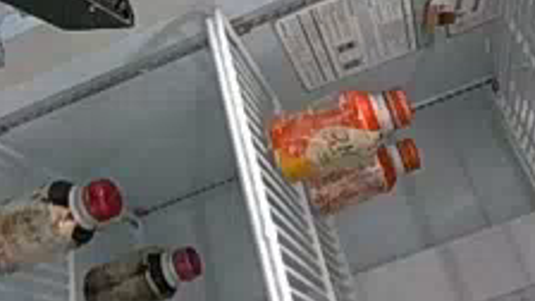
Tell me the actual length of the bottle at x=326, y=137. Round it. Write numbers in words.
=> five inches
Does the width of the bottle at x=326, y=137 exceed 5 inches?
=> no
